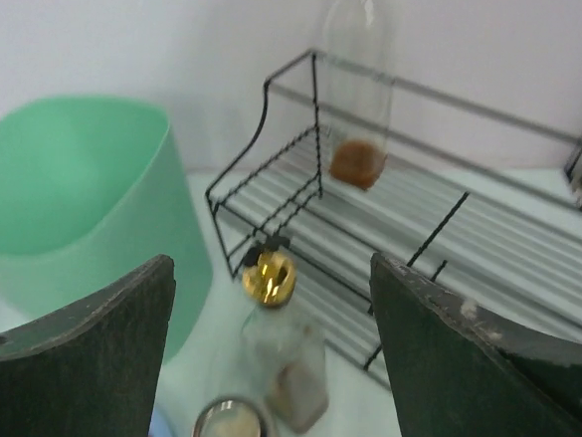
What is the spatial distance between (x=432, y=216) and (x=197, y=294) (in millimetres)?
350

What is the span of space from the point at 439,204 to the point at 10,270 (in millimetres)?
546

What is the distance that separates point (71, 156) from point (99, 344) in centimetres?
49.4

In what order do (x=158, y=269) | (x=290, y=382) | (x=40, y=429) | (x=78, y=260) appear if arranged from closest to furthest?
(x=40, y=429)
(x=158, y=269)
(x=78, y=260)
(x=290, y=382)

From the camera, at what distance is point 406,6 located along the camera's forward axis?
52.0 centimetres

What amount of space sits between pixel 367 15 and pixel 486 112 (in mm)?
227

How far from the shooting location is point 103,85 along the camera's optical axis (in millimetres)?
621

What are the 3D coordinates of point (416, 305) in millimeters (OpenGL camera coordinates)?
(30, -21, -103)

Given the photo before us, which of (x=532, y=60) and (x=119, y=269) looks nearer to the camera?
(x=119, y=269)

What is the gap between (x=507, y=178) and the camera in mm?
670

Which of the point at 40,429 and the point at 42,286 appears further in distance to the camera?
the point at 42,286

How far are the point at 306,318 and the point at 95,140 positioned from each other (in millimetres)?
348

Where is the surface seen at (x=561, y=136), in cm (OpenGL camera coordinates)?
(36.9, 11.1, -59.4)

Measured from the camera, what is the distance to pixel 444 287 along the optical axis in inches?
21.80

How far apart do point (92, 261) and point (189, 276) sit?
17.9 cm

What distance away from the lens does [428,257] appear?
0.58 m

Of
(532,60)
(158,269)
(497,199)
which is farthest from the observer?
(497,199)

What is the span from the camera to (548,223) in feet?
2.00

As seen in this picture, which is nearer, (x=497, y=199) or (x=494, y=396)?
(x=494, y=396)

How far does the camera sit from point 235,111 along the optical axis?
2.129 ft

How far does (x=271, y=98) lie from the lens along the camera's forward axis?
629 mm

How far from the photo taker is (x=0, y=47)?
0.58 meters

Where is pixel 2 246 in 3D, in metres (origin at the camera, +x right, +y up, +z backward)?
(-0.315, -0.030, -0.450)
